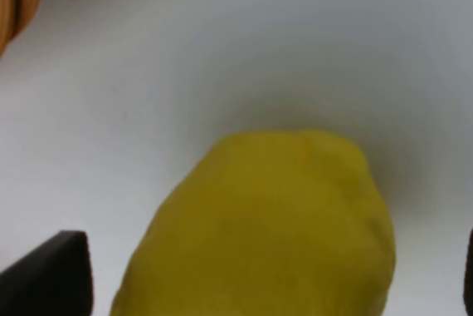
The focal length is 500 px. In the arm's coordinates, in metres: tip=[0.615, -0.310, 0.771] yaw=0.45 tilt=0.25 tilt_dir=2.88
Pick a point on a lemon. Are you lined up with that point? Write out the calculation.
Lemon: pixel (266, 233)
Going straight down, the gripper lands at: (284, 257)
Gap right in the picture ≈ -0.001 m
Gap up in the picture ≈ 0.014 m
Picture right, in the arm's axes = (cos(yaw), sin(yaw)) = (cos(0.45), sin(0.45)) = (0.900, 0.435)
Picture up, in the arm's axes = (-sin(yaw), cos(yaw)) = (-0.435, 0.900)
Move = gap right × picture right + gap up × picture up = -0.001 × (0.900, 0.435) + 0.014 × (-0.435, 0.900) = (-0.007, 0.012) m
Goal = tip + move = (0.615, -0.310) + (-0.007, 0.012) = (0.608, -0.298) m
Length of the move = √((-0.007)² + 0.012²) = 0.014 m
Lined up (within 0.02 m)? 0.014 < 0.02, so yes
